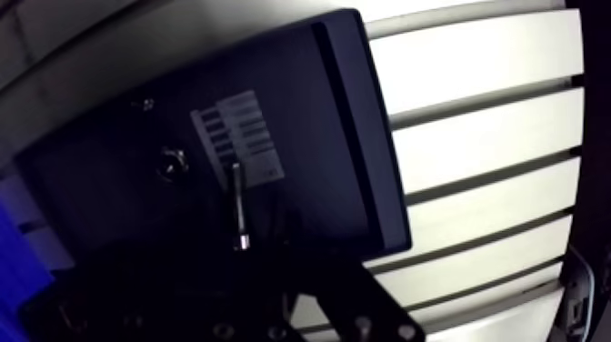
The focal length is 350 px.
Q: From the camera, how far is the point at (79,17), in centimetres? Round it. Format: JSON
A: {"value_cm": 15}
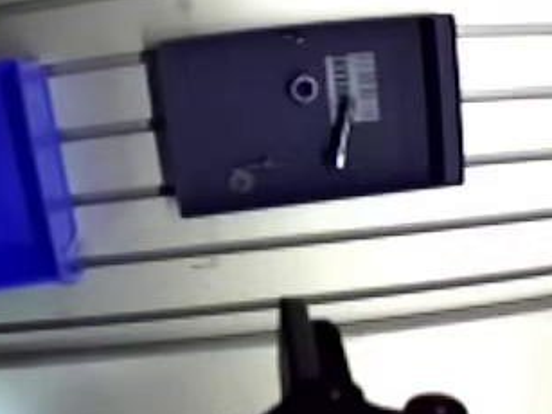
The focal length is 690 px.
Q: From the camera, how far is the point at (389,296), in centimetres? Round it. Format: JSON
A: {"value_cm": 55}
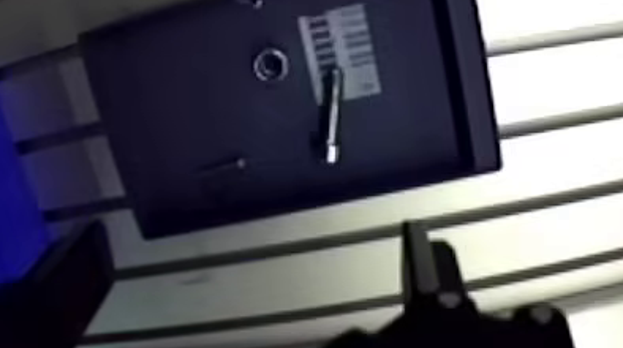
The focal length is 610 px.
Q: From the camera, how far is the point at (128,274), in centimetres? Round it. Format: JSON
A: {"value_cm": 40}
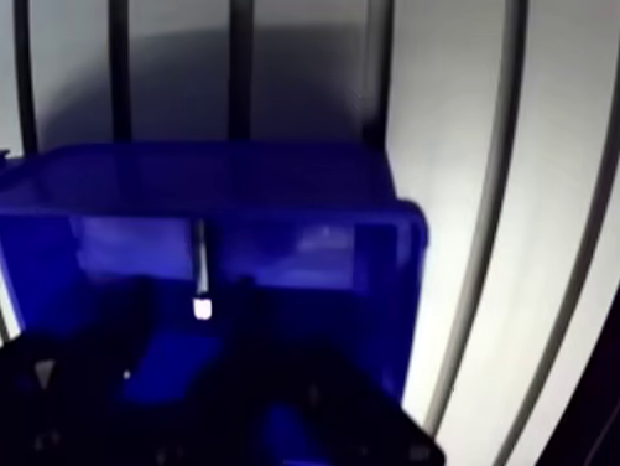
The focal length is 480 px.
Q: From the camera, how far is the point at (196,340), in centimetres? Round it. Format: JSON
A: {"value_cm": 20}
